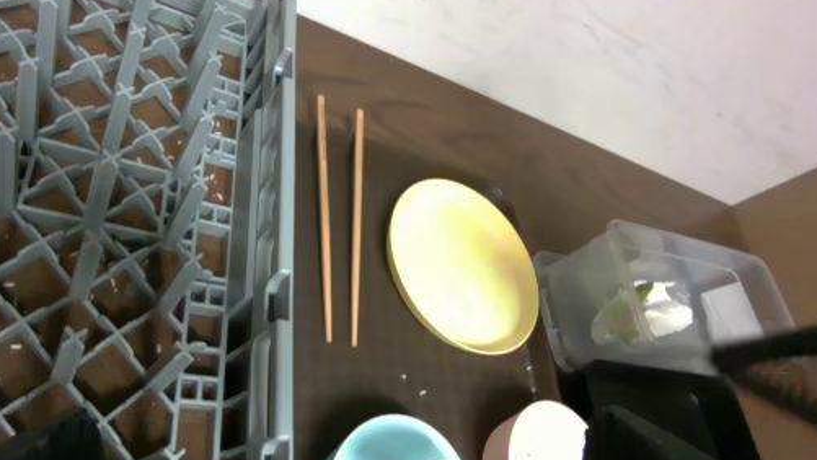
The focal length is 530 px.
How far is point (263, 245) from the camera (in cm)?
34.9
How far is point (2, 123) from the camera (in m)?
0.358
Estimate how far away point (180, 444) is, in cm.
32.7
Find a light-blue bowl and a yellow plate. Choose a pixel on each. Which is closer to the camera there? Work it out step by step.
Light-blue bowl: at (392, 444), depth ≈ 37.7 cm
Yellow plate: at (460, 263), depth ≈ 53.2 cm
Comparison: 37.7 < 53.2
Closer to the camera: light-blue bowl
